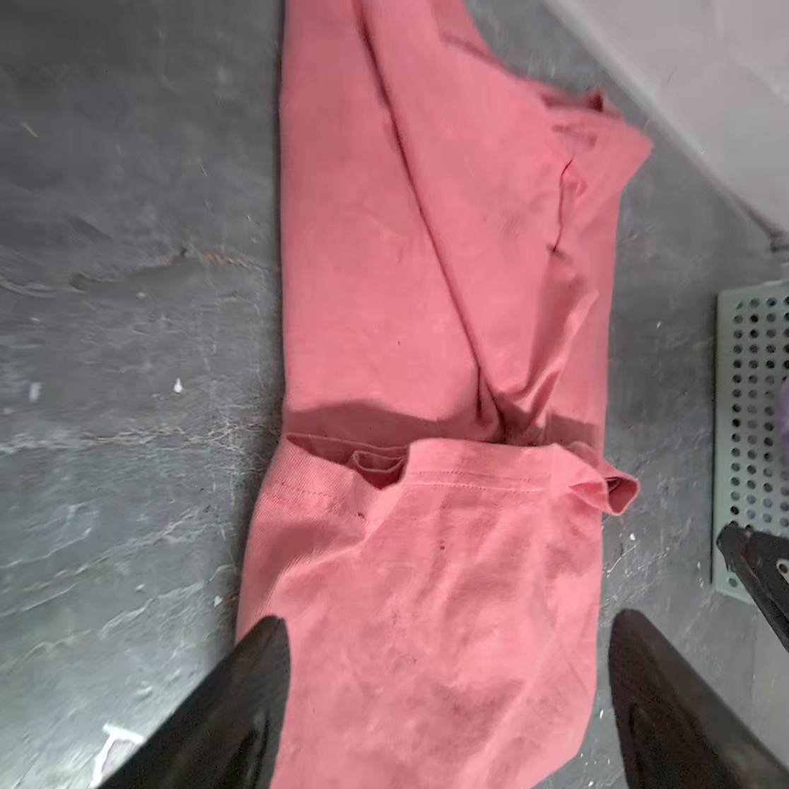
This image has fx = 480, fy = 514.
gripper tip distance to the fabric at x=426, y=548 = 5.9 in
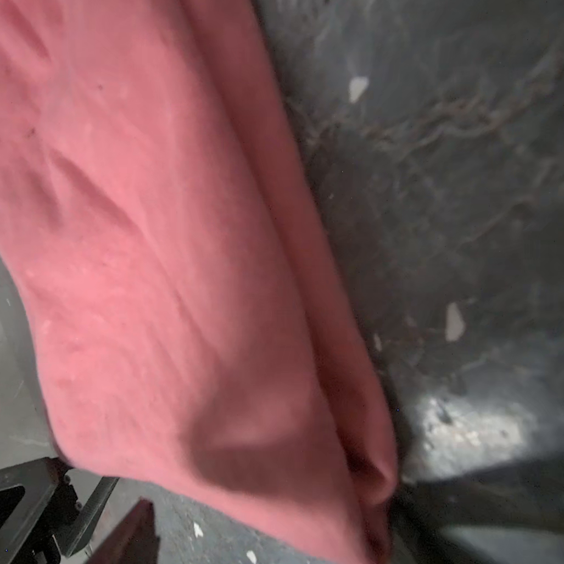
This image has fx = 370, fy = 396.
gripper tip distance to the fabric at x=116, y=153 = 3.6 in
